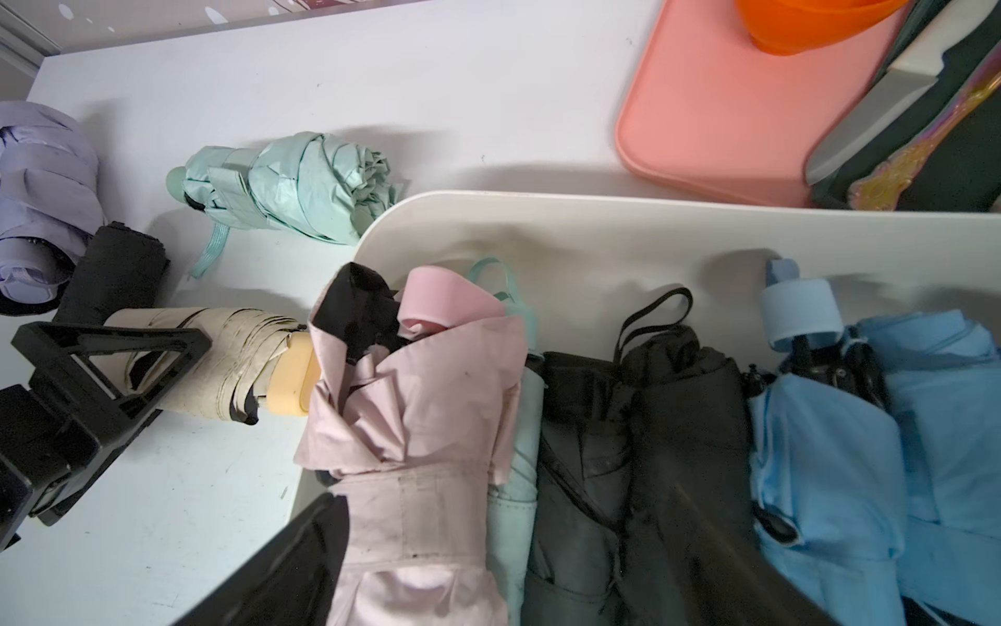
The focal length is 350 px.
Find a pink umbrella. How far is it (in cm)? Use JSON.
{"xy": [423, 412], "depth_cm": 13.2}
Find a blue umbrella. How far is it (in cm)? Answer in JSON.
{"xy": [839, 461], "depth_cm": 14.7}
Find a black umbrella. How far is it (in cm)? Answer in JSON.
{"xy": [651, 434], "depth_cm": 16.7}
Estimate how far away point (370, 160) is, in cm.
23.3
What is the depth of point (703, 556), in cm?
7.6
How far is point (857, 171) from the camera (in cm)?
22.9
